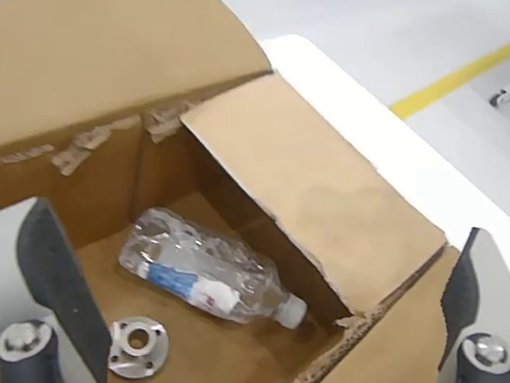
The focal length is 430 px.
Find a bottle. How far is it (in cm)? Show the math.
Location: (211, 270)
Edge pixels: (132, 232), (304, 315)
Size in the image = √((304 - 132)² + (315 - 232)²) = 191 px
True size ≈ 18.2 cm
Depth = focal length · true size / size in the image = 430 · 18.2 / 191 = 41.0 cm
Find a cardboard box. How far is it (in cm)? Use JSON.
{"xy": [115, 102], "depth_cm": 32.1}
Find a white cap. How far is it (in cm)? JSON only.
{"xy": [290, 312], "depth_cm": 40.4}
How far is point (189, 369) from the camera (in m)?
0.387
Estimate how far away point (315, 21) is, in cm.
223.7
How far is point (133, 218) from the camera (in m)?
0.449
